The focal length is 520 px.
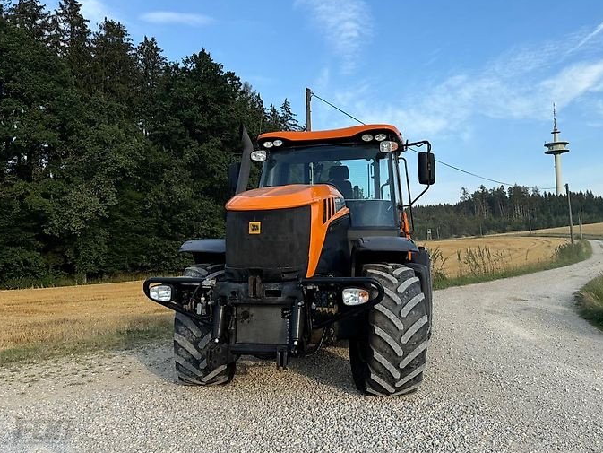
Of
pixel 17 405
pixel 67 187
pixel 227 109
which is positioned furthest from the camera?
pixel 227 109

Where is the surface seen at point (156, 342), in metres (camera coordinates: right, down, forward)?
(-2.11, 1.69, 7.72)

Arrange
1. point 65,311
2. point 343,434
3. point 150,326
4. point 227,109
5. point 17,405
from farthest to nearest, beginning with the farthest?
point 227,109 > point 65,311 > point 150,326 > point 17,405 > point 343,434

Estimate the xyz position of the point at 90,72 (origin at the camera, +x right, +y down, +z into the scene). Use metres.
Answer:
(-14.22, -10.43, 35.54)

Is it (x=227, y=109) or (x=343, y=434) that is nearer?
(x=343, y=434)

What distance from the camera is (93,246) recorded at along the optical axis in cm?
2756

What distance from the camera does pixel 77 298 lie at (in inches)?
740

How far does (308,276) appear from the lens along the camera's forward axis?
4377 mm

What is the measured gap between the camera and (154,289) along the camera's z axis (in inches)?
188

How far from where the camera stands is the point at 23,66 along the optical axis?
86.3ft

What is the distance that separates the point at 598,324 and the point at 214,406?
7.85 meters

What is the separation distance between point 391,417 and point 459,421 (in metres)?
0.51

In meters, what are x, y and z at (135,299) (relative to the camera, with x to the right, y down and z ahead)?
(-5.62, 2.46, 17.96)

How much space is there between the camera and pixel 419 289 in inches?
176

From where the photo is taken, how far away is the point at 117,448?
3.64 m

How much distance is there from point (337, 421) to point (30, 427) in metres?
2.40

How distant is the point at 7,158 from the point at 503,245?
3876 cm

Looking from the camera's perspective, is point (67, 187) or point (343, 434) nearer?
point (343, 434)

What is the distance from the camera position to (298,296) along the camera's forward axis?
13.7 feet

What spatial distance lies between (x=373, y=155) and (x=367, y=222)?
2.56ft

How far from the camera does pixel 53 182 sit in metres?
26.2

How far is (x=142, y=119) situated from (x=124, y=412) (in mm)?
31679

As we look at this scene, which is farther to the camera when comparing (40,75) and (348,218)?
(40,75)
